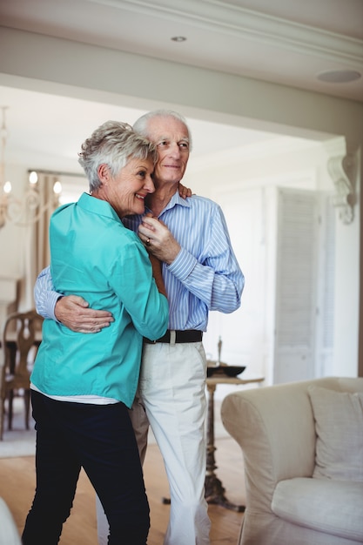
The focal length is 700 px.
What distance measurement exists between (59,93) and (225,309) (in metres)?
2.76

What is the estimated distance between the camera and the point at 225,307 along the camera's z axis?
2.12 metres

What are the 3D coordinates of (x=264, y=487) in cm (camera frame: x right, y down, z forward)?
(33, 86, 282)

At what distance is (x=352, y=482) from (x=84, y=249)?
1.65 m

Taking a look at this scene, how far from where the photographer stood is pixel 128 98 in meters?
4.50

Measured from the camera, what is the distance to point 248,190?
741 cm

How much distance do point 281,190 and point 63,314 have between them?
15.7 feet

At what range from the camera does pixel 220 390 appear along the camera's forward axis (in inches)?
305

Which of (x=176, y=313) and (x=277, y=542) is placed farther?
(x=277, y=542)

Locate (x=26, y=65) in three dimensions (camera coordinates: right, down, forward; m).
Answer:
(-0.90, -1.20, 4.07)

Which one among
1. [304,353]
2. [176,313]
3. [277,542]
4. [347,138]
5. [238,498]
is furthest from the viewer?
[304,353]

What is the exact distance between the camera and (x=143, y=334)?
186cm

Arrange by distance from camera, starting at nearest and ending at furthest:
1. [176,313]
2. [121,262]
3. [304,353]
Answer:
[121,262] < [176,313] < [304,353]

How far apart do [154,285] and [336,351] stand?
13.8 feet

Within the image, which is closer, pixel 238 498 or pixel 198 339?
pixel 198 339

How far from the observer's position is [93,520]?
3668 millimetres

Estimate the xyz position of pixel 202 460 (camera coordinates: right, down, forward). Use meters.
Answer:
(0.06, 0.55, 2.04)

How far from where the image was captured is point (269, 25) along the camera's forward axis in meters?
4.08

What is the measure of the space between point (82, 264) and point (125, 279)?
0.46 ft

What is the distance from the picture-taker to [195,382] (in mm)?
2059

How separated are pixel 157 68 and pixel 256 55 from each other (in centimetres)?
64

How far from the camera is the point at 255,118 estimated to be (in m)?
5.00
